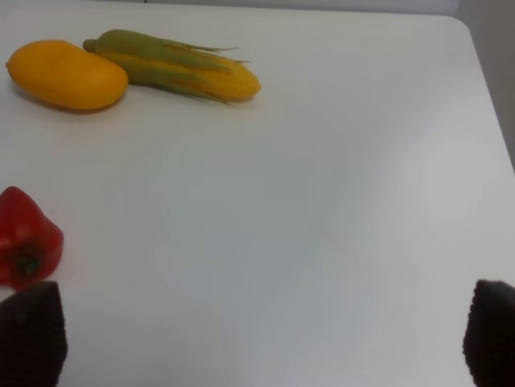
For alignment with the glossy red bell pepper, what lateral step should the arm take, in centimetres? left by 15.6 centimeters
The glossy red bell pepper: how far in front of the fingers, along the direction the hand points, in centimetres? roughly 21.4 centimeters
